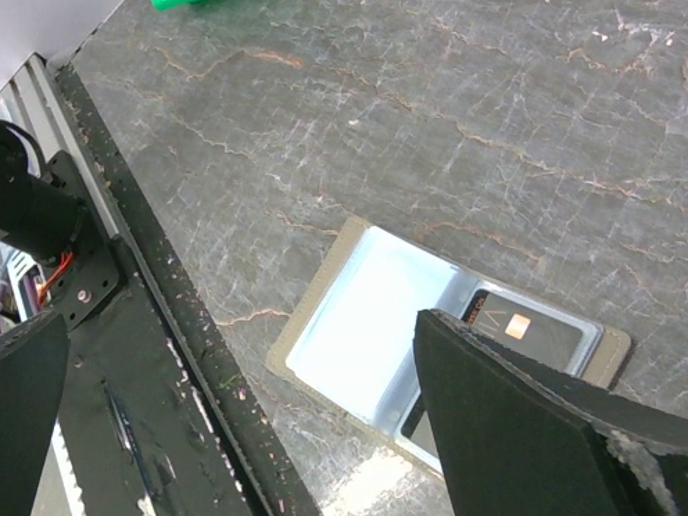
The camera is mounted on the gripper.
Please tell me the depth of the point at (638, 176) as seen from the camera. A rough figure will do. 32 centimetres
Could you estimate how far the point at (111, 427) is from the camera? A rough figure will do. 40 centimetres
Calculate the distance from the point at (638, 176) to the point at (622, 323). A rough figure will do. 8 centimetres
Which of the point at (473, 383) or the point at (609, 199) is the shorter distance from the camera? the point at (473, 383)
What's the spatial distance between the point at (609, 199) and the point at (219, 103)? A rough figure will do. 30 centimetres
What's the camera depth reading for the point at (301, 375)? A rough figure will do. 34 centimetres
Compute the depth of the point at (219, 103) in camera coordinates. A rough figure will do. 49 centimetres
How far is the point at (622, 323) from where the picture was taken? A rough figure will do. 30 centimetres
